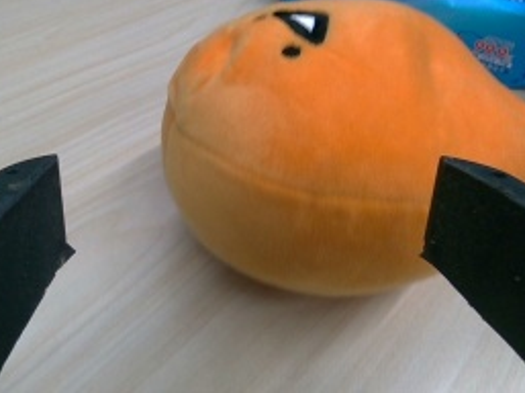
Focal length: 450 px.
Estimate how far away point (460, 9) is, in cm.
29.8
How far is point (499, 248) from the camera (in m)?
0.08
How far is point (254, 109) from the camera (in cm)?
13.3
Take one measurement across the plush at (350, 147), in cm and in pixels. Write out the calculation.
Physical span ≈ 11.0 cm
Opposite edges: (255, 280), (438, 26)
Span in pixels = √((438 - 255)² + (280 - 26)²) = 313 px
